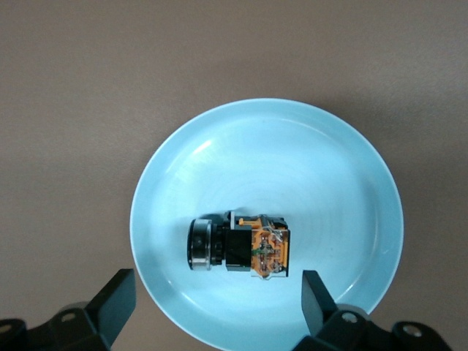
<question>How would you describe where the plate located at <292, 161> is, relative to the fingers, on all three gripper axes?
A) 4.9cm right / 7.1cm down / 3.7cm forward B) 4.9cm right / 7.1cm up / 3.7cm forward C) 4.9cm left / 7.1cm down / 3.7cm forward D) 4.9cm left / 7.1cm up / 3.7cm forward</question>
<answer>B)</answer>
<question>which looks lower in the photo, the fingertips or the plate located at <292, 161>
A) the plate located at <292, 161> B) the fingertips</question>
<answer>B)</answer>
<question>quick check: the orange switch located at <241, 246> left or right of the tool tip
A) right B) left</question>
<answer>A)</answer>
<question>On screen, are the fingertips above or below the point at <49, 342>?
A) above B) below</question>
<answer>A)</answer>
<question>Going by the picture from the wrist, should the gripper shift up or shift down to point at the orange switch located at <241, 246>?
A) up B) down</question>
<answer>A)</answer>
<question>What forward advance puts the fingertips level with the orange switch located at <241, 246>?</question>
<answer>1.7cm.</answer>
